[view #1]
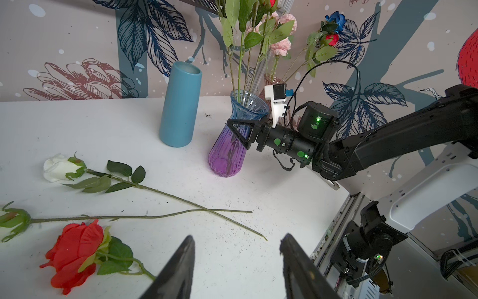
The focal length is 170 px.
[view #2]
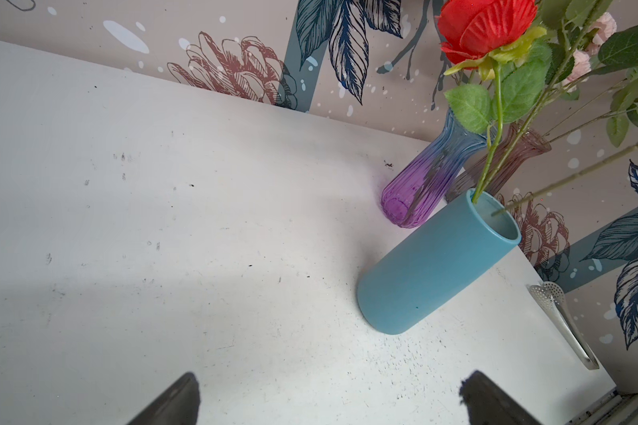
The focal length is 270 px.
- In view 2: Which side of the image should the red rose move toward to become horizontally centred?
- Left
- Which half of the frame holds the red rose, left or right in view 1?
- Left
